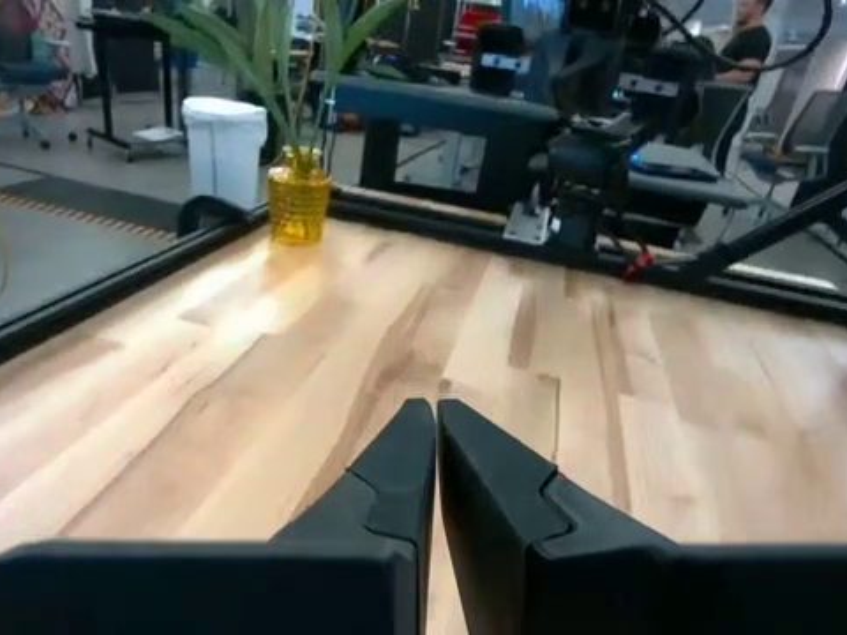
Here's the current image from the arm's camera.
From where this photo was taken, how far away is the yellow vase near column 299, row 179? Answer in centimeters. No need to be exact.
63 centimeters.
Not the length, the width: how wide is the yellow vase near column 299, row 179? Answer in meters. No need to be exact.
0.07 meters.
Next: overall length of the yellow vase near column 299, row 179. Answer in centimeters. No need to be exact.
10 centimeters.
